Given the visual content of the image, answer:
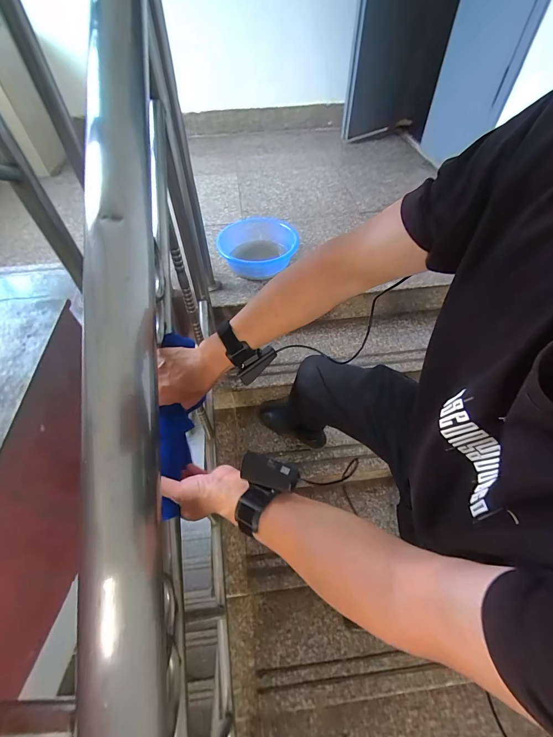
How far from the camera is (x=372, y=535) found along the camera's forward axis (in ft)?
1.083

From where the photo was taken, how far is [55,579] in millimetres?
440

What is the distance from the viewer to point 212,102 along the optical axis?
2.093m

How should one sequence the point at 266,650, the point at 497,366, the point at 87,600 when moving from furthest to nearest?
the point at 266,650 → the point at 87,600 → the point at 497,366

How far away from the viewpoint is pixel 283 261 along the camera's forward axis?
1.174 m

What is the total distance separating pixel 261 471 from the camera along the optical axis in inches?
15.31

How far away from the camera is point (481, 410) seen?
0.874 feet

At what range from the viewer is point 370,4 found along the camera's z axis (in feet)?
4.902

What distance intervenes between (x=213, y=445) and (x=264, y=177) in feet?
5.141

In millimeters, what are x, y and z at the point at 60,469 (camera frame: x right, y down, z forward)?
(-335, 157, 485)

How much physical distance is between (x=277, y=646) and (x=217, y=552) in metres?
0.430

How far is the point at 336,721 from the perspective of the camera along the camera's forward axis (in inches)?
37.90

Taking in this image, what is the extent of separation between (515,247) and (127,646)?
2.292 ft

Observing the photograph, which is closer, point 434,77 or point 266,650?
point 266,650

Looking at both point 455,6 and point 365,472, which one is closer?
point 365,472

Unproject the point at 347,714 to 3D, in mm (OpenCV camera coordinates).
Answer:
(220, 1079, 973)

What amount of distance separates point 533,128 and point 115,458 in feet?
2.280

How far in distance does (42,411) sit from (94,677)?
0.379 metres

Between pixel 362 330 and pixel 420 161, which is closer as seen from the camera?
pixel 362 330

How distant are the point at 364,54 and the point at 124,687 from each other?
2.542m

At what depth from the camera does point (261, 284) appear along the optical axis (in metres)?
1.224

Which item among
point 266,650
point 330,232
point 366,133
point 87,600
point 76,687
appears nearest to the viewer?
point 76,687

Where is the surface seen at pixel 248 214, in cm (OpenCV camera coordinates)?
(-14.0, -77.1, 156.4)
